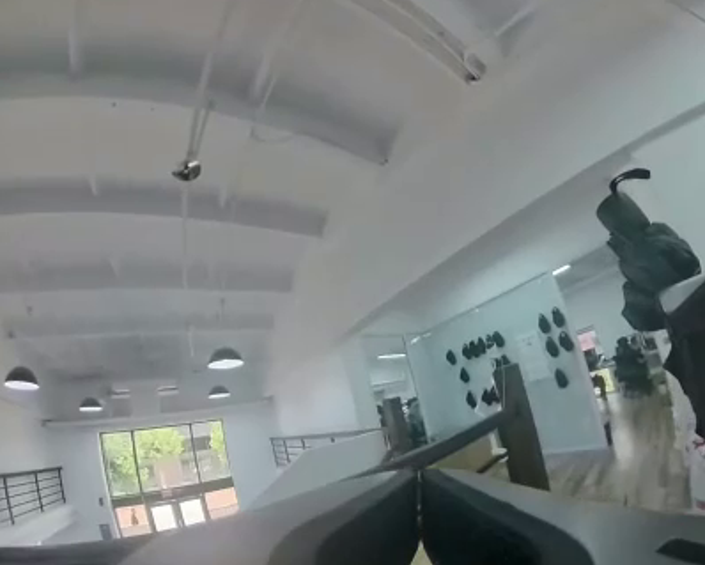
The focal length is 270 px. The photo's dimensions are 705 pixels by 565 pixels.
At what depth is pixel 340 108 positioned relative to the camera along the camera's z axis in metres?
2.249

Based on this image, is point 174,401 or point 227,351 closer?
point 227,351

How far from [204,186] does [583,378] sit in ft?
15.438

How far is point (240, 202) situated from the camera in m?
3.126

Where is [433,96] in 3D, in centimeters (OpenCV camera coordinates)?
(61.9, -167.1, 214.4)

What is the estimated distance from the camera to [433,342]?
167.99 inches

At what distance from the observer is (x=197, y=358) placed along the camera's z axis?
5.565m

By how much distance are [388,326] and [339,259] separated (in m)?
1.441

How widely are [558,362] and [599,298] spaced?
2.828 m

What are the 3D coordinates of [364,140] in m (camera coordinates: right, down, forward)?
(0.070, -1.368, 2.546)

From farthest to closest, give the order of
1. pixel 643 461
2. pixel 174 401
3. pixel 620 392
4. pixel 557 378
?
pixel 174 401, pixel 620 392, pixel 557 378, pixel 643 461

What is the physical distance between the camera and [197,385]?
217.45 inches

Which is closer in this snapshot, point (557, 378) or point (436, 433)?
point (557, 378)

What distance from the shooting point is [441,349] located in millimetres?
4076

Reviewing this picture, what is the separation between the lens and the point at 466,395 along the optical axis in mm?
3537

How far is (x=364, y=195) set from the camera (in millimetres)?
2966

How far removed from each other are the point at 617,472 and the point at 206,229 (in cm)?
514.2

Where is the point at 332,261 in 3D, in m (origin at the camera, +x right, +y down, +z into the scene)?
(-0.259, -0.271, 3.497)

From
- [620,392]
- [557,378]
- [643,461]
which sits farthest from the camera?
[620,392]

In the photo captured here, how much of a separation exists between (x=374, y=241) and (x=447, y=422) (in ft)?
10.217

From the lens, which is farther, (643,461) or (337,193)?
(337,193)

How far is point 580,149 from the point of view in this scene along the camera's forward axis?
44.14 inches

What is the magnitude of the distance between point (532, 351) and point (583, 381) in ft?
2.466
